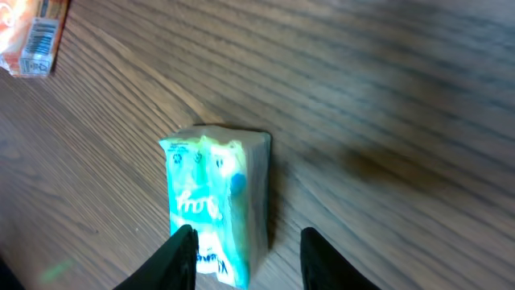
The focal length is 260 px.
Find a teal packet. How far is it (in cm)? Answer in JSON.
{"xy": [215, 200], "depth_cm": 11.4}
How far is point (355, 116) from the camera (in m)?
0.109
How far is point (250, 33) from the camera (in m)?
0.121
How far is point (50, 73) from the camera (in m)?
0.201
